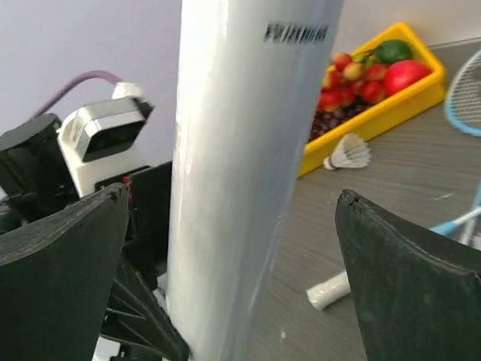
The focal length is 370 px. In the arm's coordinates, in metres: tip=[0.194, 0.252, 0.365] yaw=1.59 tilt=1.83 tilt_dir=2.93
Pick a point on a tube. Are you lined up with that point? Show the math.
Tube: at (246, 134)
Where the gripper would land, going straight down: below the picture
Error right in the picture ≈ 0.019 m
Error up in the picture ≈ 0.010 m
Picture right, in the arm's axes = (cos(yaw), sin(yaw)) = (cos(1.59), sin(1.59)) = (-0.019, 1.000)
Picture up, in the arm's axes = (-sin(yaw), cos(yaw)) = (-1.000, -0.019)
Move = error right · picture right + error up · picture up = 0.019 · (-0.019, 1.000) + 0.010 · (-1.000, -0.019) = (-0.010, 0.019) m
Target = tip + move = (0.194, 0.252) + (-0.010, 0.019) = (0.184, 0.271) m
Distance to move = √((-0.010)² + 0.019²) = 0.021 m
Lined up (within 0.02 m)? 0.021 ≥ 0.02, so no
